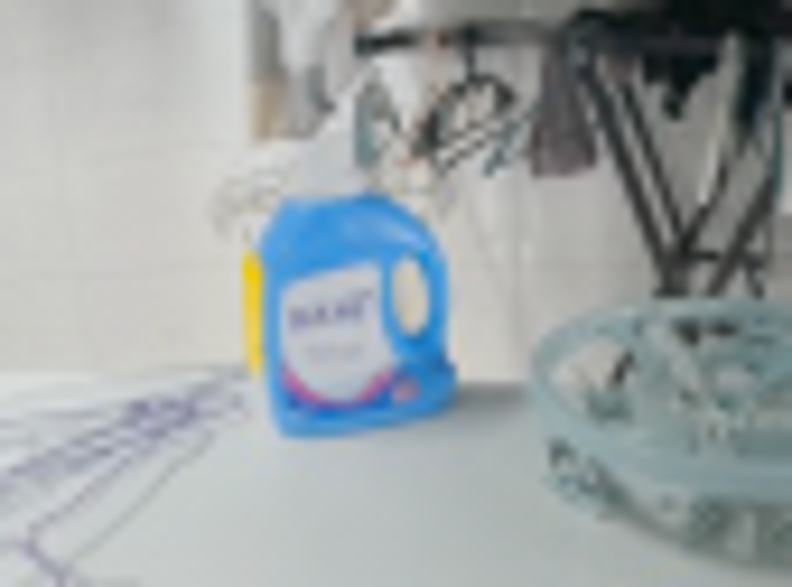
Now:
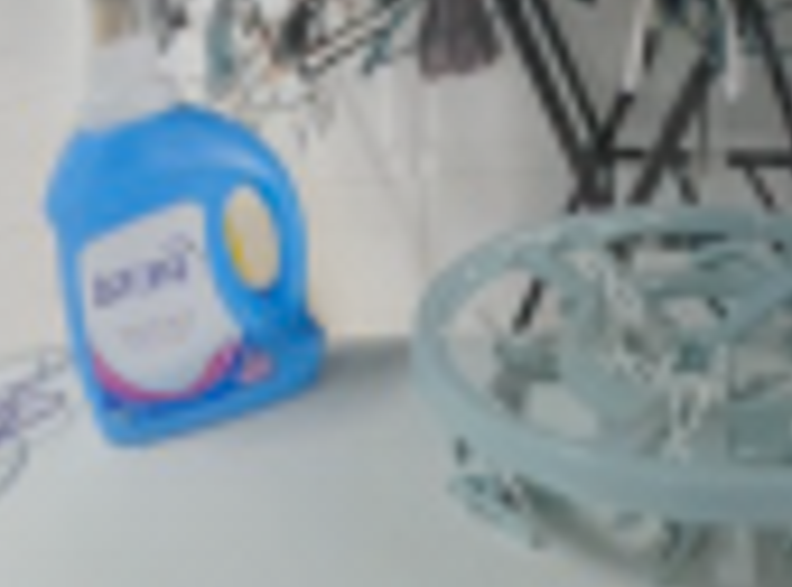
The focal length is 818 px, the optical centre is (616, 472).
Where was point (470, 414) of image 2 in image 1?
[564, 422]
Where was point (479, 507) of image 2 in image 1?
[564, 493]
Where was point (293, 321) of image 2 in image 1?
[434, 360]
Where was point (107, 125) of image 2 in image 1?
[311, 200]
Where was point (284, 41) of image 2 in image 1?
[420, 139]
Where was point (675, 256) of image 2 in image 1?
[729, 339]
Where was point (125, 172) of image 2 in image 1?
[323, 235]
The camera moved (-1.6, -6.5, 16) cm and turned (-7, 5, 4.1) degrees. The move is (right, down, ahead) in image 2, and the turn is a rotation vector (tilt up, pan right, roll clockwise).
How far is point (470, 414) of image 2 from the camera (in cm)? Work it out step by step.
In image 1: (564, 422)
Lens distortion: small
Corrected for the turn = (564, 422) rotated by (7, -5, -4.1) degrees = (483, 326)
Disparity in y = 326 - 414 = -88 px
Pixels from centre = 326 - 472 = -146 px
Depth = (focal length * move down - pixels from centre * move ahead) / disparity = (818 * (-6.5) - (-146) * 16) / (-88) = (-5317 - (-2336)) / (-88) = -2981 / (-88) = 33.9 cm
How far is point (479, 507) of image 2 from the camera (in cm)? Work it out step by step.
In image 1: (564, 493)
Lens distortion: small
Corrected for the turn = (564, 493) rotated by (7, -5, -4.1) degrees = (489, 399)
Disparity in y = 399 - 507 = -108 px
Pixels from centre = 399 - 472 = -73 px
Depth = (focal length * move down - pixels from centre * move ahead) / disparity = (818 * (-6.5) - (-73) * 16) / (-108) = (-5317 - (-1168)) / (-108) = -4149 / (-108) = 38.4 cm
